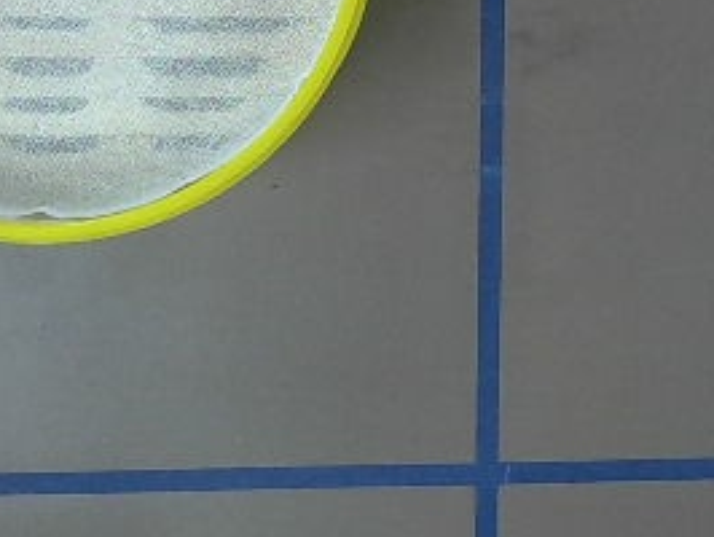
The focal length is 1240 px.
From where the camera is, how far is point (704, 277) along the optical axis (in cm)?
53.5

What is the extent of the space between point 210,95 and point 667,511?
0.283 m

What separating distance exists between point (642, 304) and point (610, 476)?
0.079 metres

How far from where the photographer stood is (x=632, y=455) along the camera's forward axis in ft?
1.814

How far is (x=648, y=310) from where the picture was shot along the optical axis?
53.9 cm

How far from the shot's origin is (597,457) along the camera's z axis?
553 mm

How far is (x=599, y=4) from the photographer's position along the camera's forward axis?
0.509m

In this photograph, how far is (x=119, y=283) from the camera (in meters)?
0.538

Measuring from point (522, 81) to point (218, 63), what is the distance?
0.145 m

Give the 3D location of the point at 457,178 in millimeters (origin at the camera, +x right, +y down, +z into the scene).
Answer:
(43, -38, 526)

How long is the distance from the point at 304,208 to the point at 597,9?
5.89 inches

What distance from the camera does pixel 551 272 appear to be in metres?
0.535

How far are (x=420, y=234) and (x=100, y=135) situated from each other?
152mm

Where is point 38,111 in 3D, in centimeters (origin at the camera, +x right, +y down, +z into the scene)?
(-11.0, -5.5, 43.7)

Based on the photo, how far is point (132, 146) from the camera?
441 mm

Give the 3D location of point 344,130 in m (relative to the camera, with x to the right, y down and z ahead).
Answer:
(-0.005, -0.058, 0.522)

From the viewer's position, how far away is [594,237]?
53.2 cm

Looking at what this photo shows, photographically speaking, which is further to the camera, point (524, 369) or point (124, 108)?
point (524, 369)

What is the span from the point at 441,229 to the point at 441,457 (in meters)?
0.102

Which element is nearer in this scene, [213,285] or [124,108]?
[124,108]
